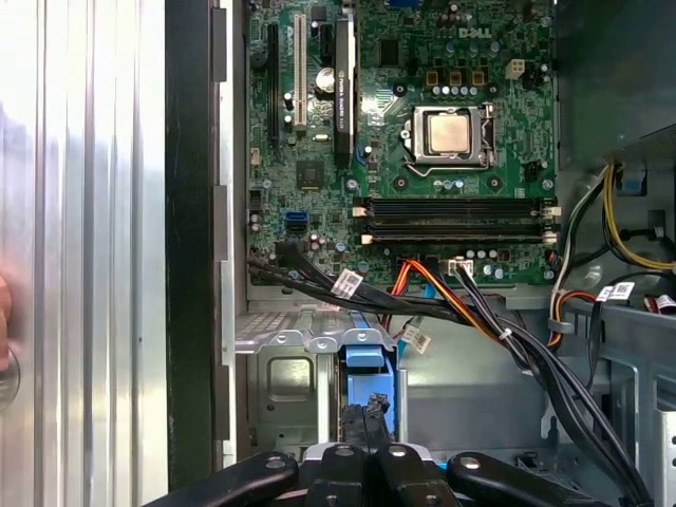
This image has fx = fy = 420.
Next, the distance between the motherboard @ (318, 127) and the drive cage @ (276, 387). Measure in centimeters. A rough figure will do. Looks like 21 cm.
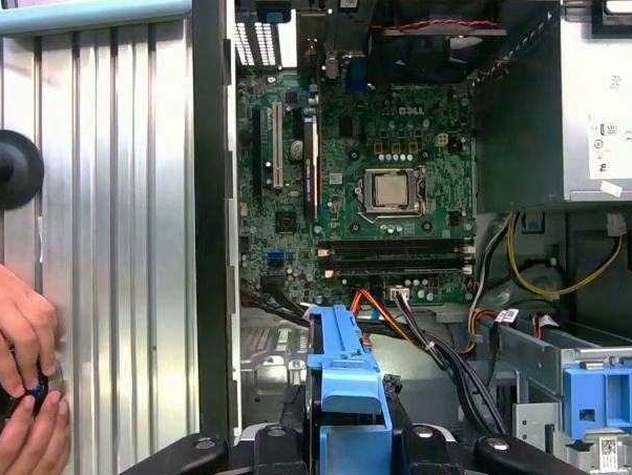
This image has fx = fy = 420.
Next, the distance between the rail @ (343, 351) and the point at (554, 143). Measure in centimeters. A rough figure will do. Looks like 24 cm.
